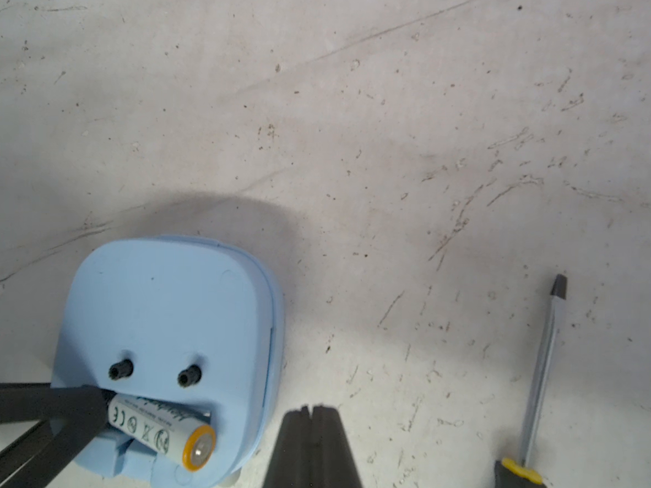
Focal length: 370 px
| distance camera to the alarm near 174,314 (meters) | 0.15 |
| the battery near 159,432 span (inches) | 2 |
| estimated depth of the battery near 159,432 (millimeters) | 138 |
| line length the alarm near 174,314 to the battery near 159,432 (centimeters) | 4 |
